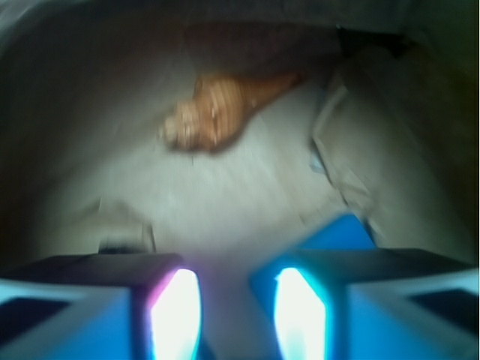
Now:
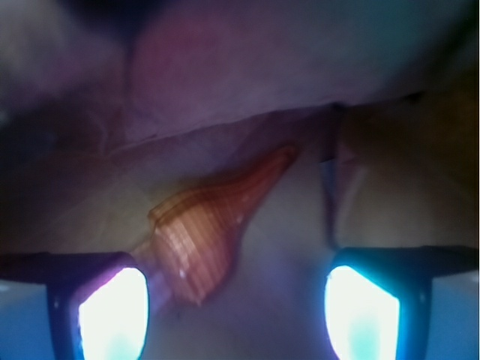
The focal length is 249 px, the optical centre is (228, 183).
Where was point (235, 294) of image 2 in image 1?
[234, 157]
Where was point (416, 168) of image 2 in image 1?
[386, 115]
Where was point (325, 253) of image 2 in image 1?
[304, 152]
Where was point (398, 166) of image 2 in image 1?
[374, 109]
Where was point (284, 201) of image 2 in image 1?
[286, 108]
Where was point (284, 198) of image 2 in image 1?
[287, 106]
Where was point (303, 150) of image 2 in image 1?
[311, 77]
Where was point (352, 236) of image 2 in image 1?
[324, 144]
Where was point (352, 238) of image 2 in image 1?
[324, 146]
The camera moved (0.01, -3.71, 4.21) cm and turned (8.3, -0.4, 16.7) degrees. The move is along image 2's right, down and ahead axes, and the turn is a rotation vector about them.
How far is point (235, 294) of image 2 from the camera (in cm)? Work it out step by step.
Match in image 1: (234, 157)
Lens distortion: small
Corrected for the turn = (234, 157) rotated by (-8.3, 0.4, -16.7) degrees = (233, 192)
Shift in y = 192 - 294 = -102 px
Pixels from centre = 192 - 183 = 9 px
Depth = (focal length * move down - pixels from centre * move ahead) / shift = (249 * (-3.71) - 9 * 4.21) / (-102) = (-923.79 - 37.89) / (-102) = -961.68 / (-102) = 9.4 cm
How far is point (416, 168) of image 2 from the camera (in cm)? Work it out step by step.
Match in image 1: (386, 115)
Lens distortion: too large to triangulate
Estimated depth ~ 9.8 cm
